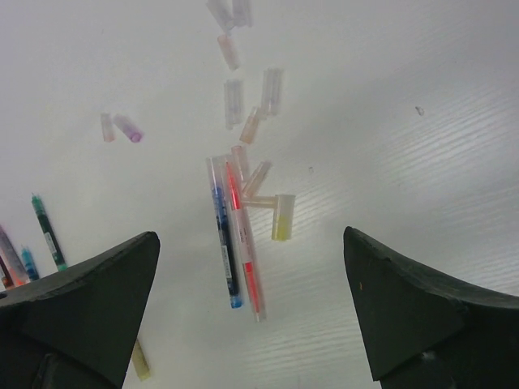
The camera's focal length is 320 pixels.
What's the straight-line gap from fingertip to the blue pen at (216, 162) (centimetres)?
About 16.9 cm
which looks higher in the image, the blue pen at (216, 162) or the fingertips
The blue pen at (216, 162)
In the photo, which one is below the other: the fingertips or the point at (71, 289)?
The point at (71, 289)
